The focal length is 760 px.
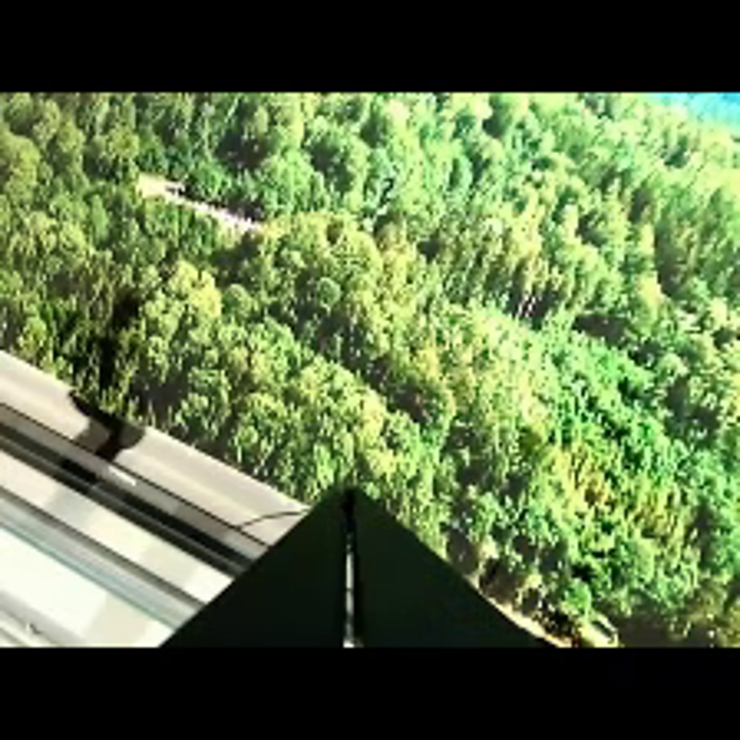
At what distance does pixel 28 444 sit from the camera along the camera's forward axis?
0.58 meters

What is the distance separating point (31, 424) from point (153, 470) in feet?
0.35

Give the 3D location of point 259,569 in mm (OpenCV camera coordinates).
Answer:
(-10, 26, 122)

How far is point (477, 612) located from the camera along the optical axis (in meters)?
0.11

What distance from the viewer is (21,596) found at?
1.915 ft

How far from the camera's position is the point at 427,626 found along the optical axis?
104mm

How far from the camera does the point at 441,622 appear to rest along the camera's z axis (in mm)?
105

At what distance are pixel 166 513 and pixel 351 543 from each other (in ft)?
1.38

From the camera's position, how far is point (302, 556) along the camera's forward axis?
128mm

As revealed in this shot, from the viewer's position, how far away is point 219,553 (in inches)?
20.84

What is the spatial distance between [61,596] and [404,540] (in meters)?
0.50

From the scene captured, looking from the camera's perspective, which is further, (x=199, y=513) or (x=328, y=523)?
(x=199, y=513)

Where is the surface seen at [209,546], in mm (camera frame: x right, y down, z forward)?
(-79, 96, 532)

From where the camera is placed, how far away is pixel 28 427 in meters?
0.58

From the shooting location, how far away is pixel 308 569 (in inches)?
4.83

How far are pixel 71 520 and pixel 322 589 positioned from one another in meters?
0.50

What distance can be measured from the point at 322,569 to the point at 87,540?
485 mm

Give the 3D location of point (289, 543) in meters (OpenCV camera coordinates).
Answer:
(-0.006, 0.023, 0.134)

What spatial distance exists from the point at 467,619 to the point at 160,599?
18.70 inches
